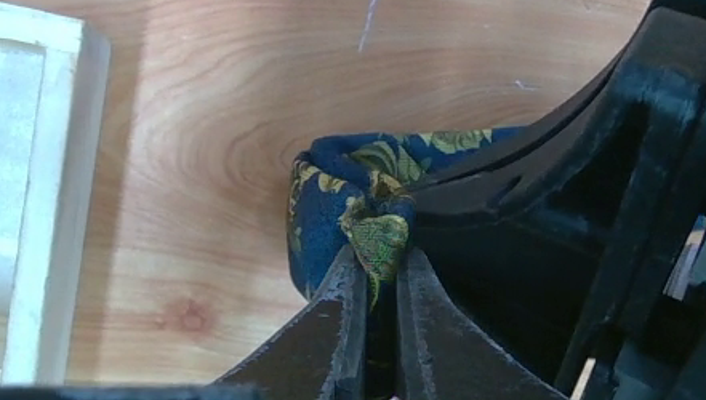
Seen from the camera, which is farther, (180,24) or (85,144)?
(180,24)

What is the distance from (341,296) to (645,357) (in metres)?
0.052

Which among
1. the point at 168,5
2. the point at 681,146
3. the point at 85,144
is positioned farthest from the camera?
the point at 168,5

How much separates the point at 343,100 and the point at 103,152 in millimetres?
70

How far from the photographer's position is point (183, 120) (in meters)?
0.199

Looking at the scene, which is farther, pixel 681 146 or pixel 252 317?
pixel 252 317

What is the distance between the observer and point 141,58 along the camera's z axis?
0.194 metres

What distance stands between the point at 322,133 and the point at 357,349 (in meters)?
0.123

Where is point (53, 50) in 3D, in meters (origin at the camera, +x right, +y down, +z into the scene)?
(-0.059, -0.030, 0.140)

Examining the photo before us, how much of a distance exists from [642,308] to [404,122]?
0.383 feet

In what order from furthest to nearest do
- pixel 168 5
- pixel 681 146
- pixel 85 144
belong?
pixel 168 5, pixel 85 144, pixel 681 146

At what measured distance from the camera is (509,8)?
217mm

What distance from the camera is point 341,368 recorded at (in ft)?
0.274

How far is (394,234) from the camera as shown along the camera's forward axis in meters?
0.135

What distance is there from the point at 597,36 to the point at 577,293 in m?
0.129

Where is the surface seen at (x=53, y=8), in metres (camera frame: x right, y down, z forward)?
(-0.080, -0.051, 0.188)

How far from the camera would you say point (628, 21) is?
22.7cm

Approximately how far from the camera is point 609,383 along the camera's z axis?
4.59 inches

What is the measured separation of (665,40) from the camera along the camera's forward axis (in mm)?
93

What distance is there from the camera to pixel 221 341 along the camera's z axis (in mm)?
210

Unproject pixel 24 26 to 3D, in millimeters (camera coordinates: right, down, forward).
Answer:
(-64, -34, 138)

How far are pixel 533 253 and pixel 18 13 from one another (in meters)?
0.109

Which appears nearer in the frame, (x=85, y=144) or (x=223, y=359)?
(x=85, y=144)
